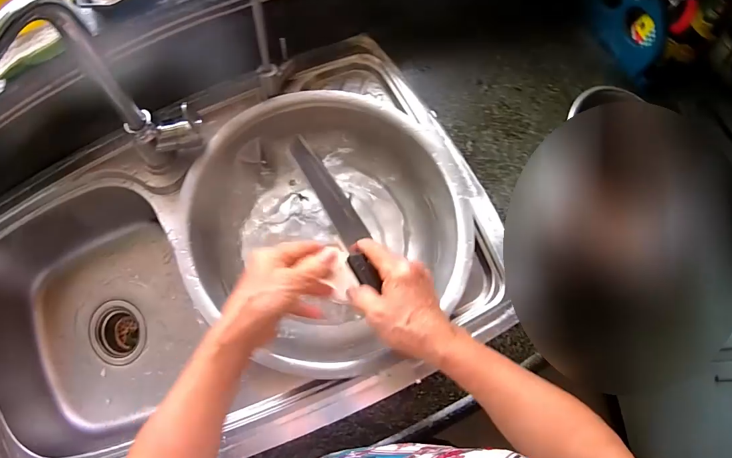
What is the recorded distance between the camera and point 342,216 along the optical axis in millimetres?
436

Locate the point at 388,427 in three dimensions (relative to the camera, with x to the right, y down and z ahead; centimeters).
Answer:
(3.1, 22.1, 42.3)

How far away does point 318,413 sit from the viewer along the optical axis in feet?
1.372

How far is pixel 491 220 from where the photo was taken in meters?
0.511

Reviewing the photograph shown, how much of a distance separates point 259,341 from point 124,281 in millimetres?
412

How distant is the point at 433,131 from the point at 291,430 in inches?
15.93

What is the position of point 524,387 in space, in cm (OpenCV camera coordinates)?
(13.5, 12.7, 30.5)

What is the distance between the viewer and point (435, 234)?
52.6cm

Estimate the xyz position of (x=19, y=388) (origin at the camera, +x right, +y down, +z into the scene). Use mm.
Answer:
(-568, 264, 463)

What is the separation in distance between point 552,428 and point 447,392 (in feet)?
0.560

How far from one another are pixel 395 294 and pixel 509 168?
291 mm

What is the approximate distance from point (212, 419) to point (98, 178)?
1.201 feet

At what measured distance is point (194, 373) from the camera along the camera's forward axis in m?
0.289

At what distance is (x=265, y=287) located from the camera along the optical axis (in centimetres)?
32.8

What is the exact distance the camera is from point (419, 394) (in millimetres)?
440

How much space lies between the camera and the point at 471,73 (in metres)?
0.570

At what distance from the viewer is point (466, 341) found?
33.9 cm
